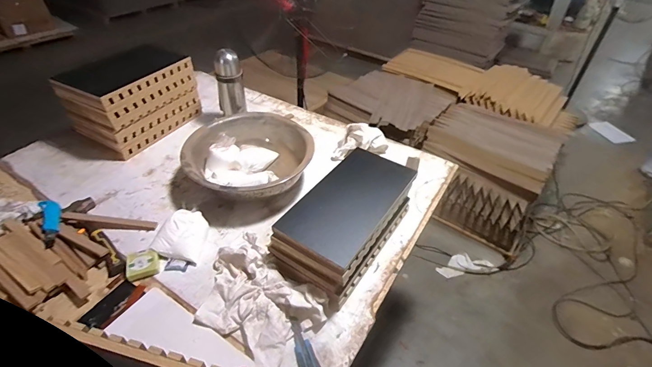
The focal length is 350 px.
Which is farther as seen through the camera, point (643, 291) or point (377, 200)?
point (643, 291)

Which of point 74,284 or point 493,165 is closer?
point 74,284

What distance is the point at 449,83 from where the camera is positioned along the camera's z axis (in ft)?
6.665

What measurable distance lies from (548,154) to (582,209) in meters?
0.759

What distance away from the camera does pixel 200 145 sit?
99.9 centimetres

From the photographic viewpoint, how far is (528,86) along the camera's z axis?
1924mm

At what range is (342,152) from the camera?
1114 millimetres

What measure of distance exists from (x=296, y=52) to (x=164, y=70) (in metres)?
0.960

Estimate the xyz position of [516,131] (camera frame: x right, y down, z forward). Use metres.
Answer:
(0.941, -0.258, 1.707)

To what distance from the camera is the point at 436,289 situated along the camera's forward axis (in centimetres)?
169.4

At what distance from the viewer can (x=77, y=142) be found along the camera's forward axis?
116.0cm

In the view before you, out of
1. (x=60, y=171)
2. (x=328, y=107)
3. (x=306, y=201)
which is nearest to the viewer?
(x=306, y=201)

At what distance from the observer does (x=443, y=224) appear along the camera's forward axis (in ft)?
5.857

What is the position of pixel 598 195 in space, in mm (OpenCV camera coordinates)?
(1762, 77, 2231)

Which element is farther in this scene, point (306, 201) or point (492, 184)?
point (492, 184)

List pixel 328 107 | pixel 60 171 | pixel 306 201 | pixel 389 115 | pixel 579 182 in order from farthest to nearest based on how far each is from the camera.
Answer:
1. pixel 579 182
2. pixel 328 107
3. pixel 389 115
4. pixel 60 171
5. pixel 306 201

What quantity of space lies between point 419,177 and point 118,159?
916 mm

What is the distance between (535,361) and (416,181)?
3.553ft

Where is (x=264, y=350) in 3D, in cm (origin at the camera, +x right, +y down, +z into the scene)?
(-11.7, 31.7, 65.4)

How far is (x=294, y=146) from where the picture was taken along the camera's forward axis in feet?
3.479

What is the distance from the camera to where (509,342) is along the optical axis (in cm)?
153.3

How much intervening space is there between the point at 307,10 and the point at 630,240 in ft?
6.705

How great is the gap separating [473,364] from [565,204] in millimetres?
1210
